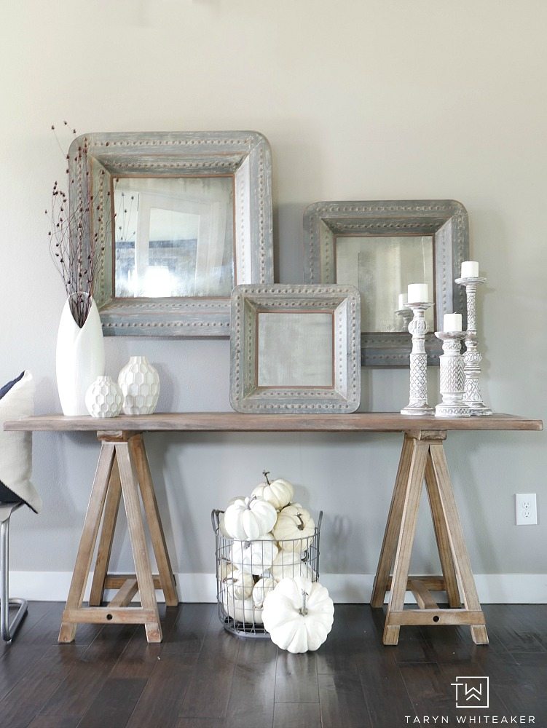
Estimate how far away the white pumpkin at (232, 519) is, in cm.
197.4
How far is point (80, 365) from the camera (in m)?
1.96
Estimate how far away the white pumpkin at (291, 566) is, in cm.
188.3
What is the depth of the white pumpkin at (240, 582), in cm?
188.6
